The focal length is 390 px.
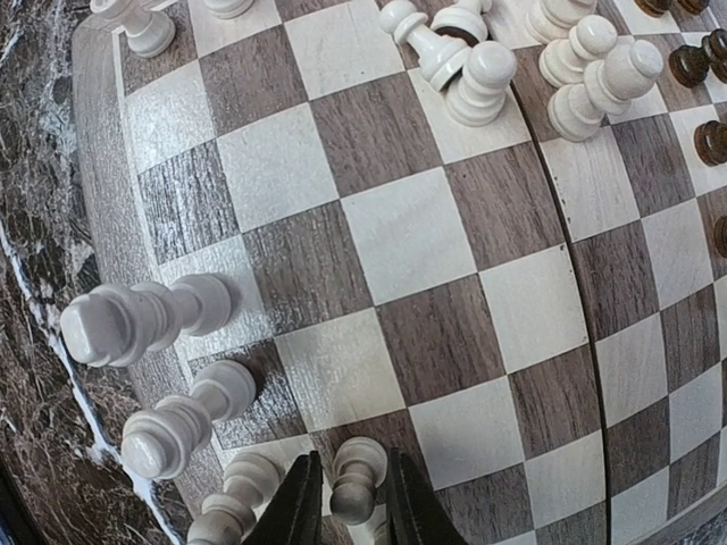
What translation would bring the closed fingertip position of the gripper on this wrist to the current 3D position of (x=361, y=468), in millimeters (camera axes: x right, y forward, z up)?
(2, 1, 0)

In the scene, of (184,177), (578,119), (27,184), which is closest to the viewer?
(578,119)

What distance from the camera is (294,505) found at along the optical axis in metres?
0.069

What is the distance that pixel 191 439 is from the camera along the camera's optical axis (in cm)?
7.0

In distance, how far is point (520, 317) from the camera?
10.2 cm

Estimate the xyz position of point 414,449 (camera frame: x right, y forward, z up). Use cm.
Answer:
(1.8, 10.5, -5.1)

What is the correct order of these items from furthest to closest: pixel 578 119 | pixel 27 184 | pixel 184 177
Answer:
pixel 27 184 > pixel 184 177 > pixel 578 119

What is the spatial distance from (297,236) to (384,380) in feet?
0.153

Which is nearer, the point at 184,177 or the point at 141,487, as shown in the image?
the point at 184,177

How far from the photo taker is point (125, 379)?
13.9 centimetres

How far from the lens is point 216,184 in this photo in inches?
4.24

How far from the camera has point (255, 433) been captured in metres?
0.109

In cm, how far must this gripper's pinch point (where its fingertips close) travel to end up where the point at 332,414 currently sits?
1.9

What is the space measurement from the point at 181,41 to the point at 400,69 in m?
0.075

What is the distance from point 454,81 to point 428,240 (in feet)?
0.143

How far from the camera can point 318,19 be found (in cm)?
10.3

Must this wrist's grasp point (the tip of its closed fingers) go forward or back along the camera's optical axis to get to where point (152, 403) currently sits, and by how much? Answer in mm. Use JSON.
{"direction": "forward", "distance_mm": 19}

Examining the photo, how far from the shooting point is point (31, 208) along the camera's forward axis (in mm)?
140

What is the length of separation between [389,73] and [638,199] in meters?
0.086

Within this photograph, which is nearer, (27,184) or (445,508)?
(445,508)

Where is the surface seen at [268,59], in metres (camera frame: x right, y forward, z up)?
(-0.026, 0.105, 0.065)

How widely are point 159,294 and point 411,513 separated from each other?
2.71 inches

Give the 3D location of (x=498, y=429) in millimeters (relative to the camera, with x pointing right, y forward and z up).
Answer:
(43, 103, -46)

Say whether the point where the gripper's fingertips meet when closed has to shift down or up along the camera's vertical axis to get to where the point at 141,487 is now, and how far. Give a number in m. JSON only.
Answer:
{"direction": "down", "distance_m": 0.045}

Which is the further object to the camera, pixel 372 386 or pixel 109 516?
pixel 109 516

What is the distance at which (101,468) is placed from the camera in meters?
0.142

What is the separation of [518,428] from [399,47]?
0.389 ft
